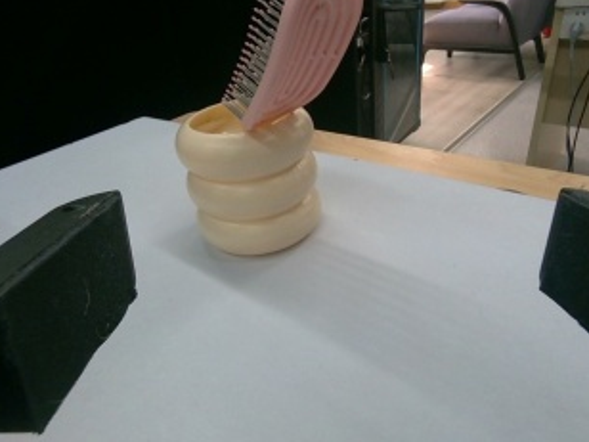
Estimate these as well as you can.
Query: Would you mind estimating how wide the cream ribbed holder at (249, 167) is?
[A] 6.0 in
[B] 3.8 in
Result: B
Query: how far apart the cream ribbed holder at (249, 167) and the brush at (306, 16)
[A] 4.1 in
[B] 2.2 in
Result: A
